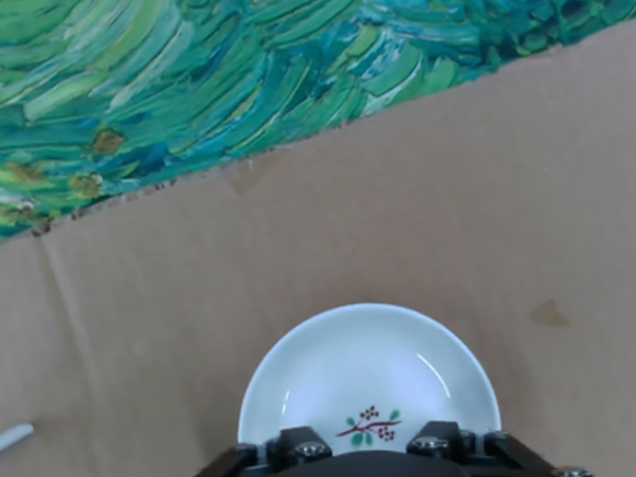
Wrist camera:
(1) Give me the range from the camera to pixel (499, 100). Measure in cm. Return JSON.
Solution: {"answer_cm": 28.2}
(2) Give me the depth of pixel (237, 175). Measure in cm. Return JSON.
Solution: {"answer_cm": 29.1}
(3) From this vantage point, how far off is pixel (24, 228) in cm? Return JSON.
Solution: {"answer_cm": 30.1}
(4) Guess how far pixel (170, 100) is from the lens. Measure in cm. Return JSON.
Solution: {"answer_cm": 29.6}
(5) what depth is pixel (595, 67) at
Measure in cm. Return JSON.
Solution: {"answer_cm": 28.0}
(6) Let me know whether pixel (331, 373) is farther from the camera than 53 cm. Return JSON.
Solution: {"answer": false}
